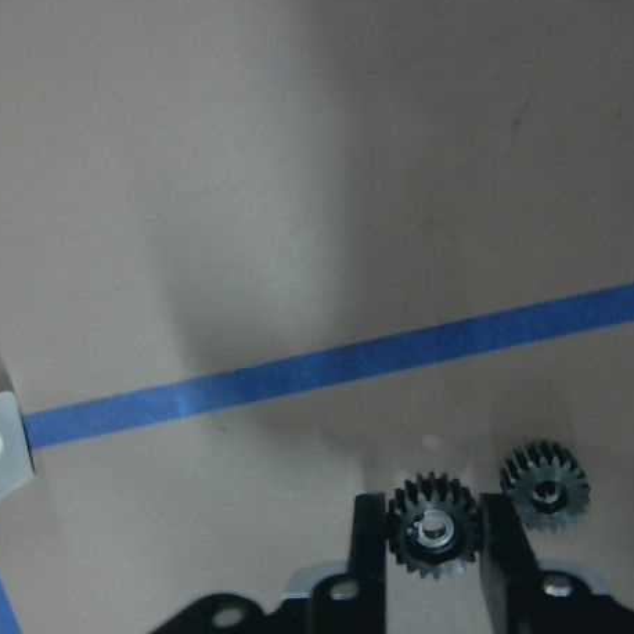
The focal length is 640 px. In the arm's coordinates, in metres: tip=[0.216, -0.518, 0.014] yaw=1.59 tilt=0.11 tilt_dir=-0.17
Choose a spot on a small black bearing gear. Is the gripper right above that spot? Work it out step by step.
Small black bearing gear: at (433, 540)
Spot straight below the gripper: (431, 533)
Error right in the image ≈ 0.000 m
Error up in the image ≈ 0.006 m
Image right, in the arm's axes = (cos(yaw), sin(yaw)) = (cos(1.59), sin(1.59)) = (-0.019, 1.000)
Image up, in the arm's axes = (-sin(yaw), cos(yaw)) = (-1.000, -0.019)
Move = error right · image right + error up · image up = 0.000 · (-0.019, 1.000) + 0.006 · (-1.000, -0.019) = (-0.006, 0.000) m
New position = tip + move = (0.216, -0.518) + (-0.006, 0.000) = (0.210, -0.518) m
Length of the move = √((-0.006)² + 0.000²) = 0.006 m
Lined up (within 0.02 m)? 0.006 < 0.02, so yes
